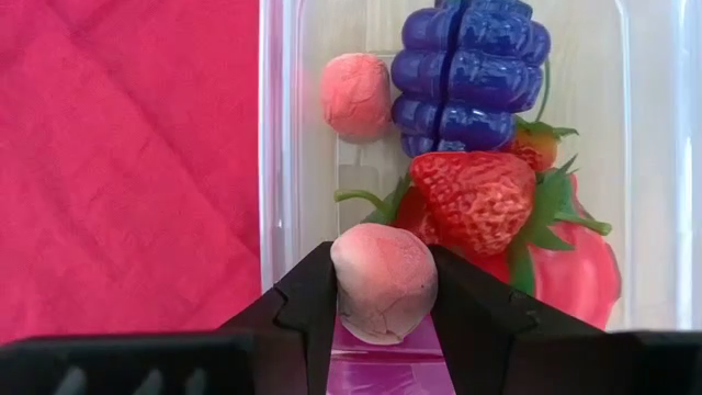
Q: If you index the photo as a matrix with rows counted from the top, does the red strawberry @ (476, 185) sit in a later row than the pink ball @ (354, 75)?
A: Yes.
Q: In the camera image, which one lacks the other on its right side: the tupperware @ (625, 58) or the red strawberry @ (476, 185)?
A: The tupperware.
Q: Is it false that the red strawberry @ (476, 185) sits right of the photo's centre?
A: No.
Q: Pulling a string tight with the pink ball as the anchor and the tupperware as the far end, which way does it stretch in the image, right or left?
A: Right.
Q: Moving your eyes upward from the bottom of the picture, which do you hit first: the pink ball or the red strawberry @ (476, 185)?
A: The red strawberry.
